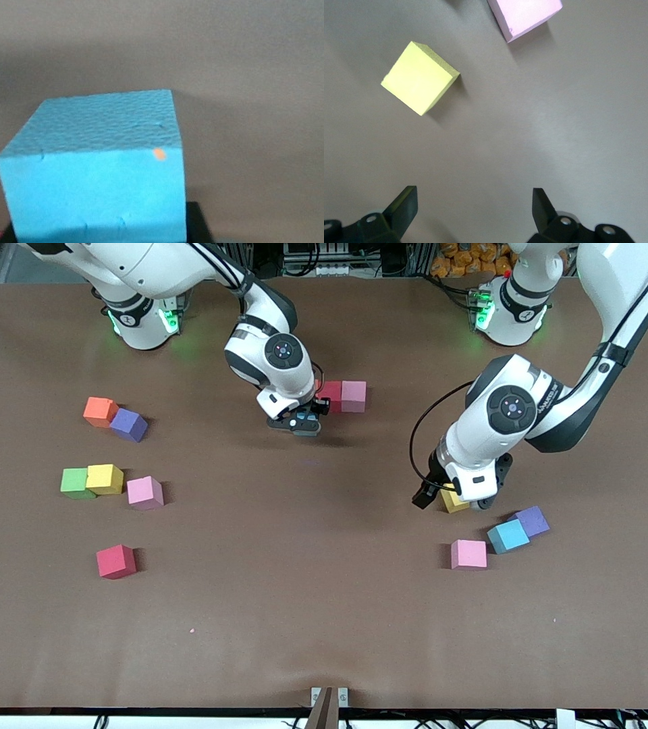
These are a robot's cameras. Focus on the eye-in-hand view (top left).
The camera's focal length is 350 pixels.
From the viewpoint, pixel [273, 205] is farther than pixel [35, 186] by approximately 76 millimeters.
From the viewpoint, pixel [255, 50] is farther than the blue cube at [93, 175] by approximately 45 millimeters.
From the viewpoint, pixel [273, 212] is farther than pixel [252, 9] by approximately 40 millimeters.
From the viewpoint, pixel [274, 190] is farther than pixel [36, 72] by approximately 30 millimeters.
